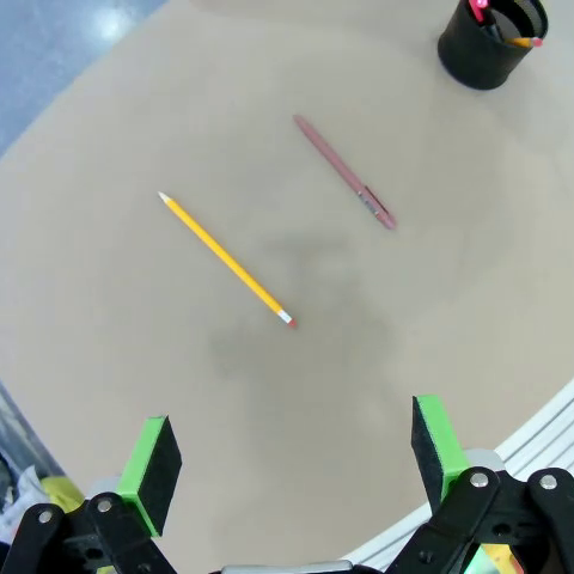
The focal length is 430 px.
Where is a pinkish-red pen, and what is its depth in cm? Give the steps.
Pixel: (368, 197)
Edges: (297, 115), (394, 228)
Size in pixels = sqrt((394 - 297)**2 + (228 - 115)**2) = 149 px
Real size ~ 14.3 cm
Distance from the camera = focal length * real size / size in pixels = 430 * 14.3 / 149 = 41.3 cm
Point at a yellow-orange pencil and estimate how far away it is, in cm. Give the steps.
Pixel: (171, 203)
Edges: (161, 193), (294, 325)
Size in pixels = sqrt((294 - 161)**2 + (325 - 193)**2) = 187 px
Real size ~ 18.4 cm
Distance from the camera = focal length * real size / size in pixels = 430 * 18.4 / 187 = 42.3 cm
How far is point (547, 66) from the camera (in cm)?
37.2
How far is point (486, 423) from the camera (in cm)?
39.6
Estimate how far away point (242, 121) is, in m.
0.41
